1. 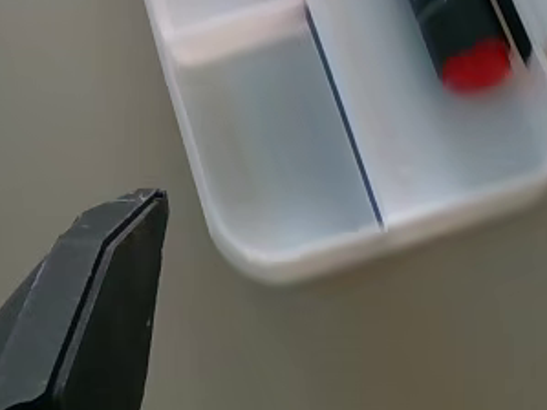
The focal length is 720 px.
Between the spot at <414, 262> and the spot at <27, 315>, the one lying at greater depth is the spot at <414, 262>.
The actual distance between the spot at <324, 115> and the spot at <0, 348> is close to 0.11 m.
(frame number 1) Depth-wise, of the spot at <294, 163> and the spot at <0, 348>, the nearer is the spot at <0, 348>.
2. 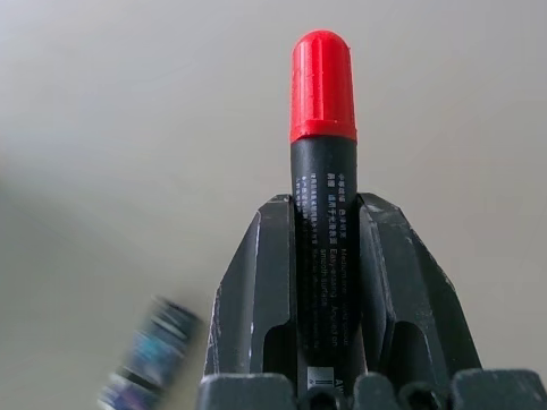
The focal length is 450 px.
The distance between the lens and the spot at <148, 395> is 0.17 m.
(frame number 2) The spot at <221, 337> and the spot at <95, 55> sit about 0.21 m from each other.
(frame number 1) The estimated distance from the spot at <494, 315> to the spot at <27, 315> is 0.11 m.
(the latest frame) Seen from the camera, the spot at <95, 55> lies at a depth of 0.24 m.
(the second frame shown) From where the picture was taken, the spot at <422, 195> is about 0.22 m away.
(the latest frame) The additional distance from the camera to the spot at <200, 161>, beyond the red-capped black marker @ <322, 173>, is 0.11 m.
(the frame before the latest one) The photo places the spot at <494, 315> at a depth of 0.17 m.
